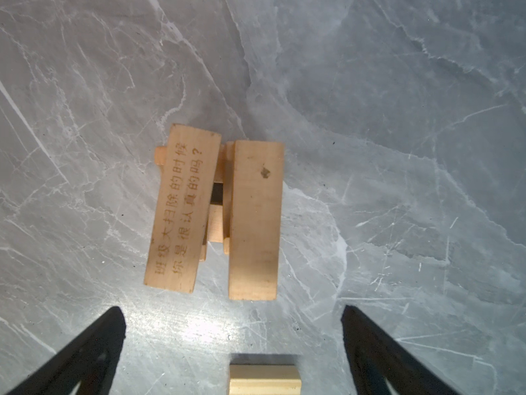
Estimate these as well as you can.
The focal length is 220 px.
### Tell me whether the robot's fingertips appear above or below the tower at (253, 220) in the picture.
Below.

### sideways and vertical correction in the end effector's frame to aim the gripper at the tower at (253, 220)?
1.2 centimetres to the right; 2.6 centimetres up.

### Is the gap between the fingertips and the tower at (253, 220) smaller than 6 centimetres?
Yes.

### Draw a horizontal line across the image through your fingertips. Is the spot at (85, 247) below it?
No.

